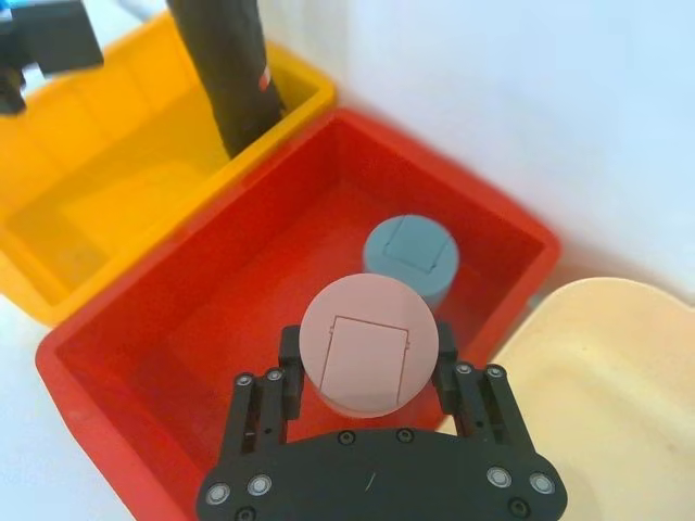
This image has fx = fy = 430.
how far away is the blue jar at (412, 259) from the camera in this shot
The camera is 22.1 cm from the blue jar at (412, 259).

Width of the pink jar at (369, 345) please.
The pink jar at (369, 345): about 4.8 cm.

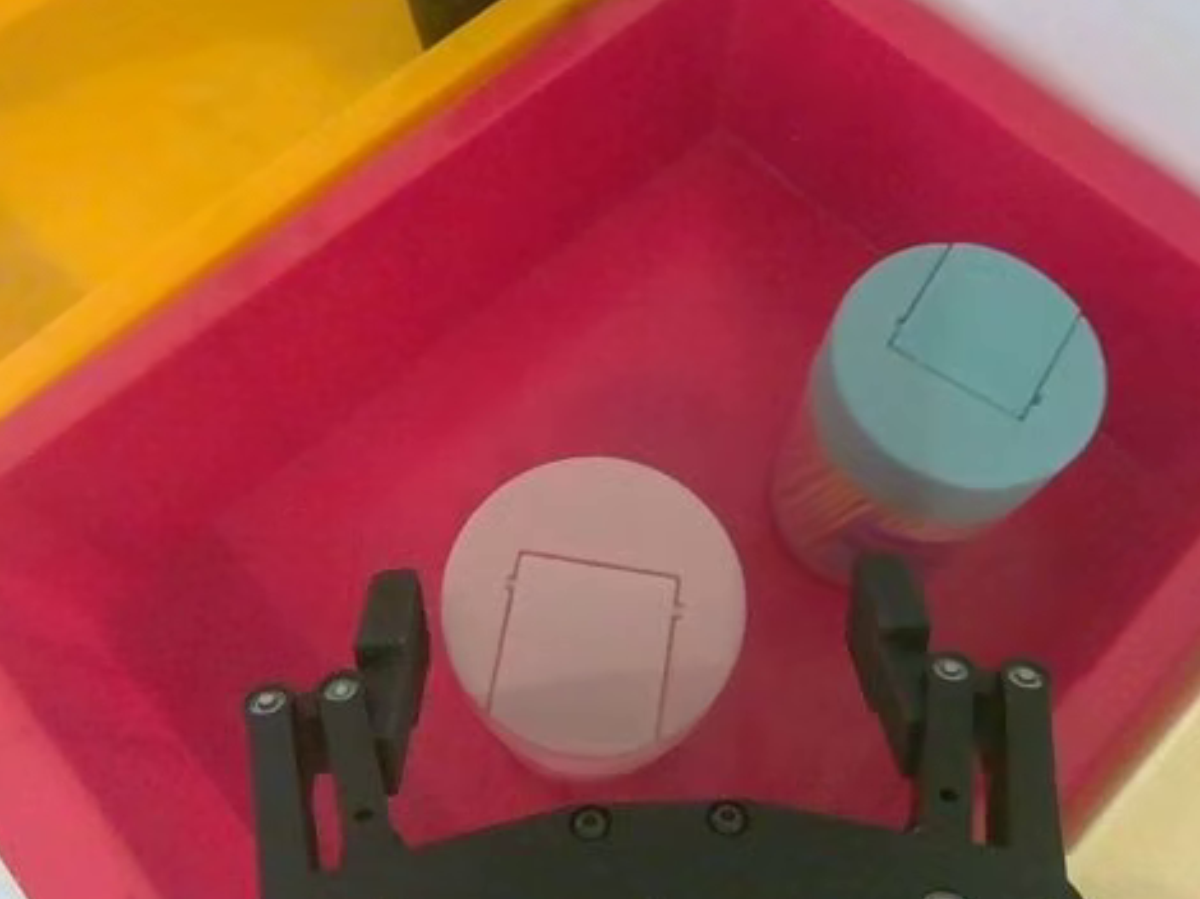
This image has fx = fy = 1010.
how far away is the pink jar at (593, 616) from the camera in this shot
The camera is 15.9 cm from the pink jar at (593, 616).

